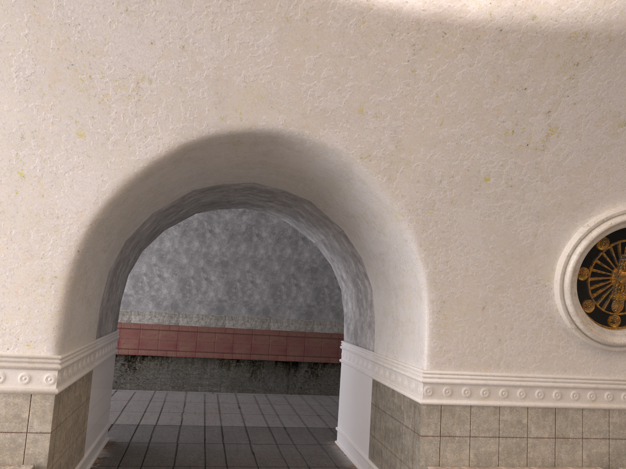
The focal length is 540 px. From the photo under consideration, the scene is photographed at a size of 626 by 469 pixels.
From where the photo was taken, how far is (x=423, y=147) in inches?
153

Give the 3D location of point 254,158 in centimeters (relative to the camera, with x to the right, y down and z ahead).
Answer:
(-48, -62, 444)

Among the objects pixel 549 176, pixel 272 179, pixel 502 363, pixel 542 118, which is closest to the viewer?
pixel 542 118

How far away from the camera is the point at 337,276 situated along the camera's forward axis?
687 cm

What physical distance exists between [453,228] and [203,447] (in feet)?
12.7

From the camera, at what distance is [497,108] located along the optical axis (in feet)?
12.4

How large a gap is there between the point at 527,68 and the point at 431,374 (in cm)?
236

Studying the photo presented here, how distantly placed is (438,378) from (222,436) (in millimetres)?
3389

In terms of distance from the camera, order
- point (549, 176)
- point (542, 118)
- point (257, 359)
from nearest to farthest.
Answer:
1. point (542, 118)
2. point (549, 176)
3. point (257, 359)

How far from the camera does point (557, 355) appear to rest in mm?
4485

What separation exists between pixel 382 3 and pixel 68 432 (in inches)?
152

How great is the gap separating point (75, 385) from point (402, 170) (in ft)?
10.1

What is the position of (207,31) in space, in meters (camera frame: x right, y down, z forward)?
(-0.63, -1.22, 3.26)

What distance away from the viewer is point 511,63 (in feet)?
11.7

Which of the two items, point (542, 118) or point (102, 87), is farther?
point (542, 118)

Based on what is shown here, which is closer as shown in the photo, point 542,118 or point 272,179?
point 542,118

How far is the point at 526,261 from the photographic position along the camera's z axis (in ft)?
14.3

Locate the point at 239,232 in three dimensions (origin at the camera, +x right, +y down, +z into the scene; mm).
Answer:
(-1573, -46, 11574)

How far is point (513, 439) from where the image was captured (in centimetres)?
434

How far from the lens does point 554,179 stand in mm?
4138

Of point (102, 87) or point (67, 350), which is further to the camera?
point (67, 350)

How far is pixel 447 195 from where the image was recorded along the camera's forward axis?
407cm

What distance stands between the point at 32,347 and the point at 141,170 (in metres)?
1.43
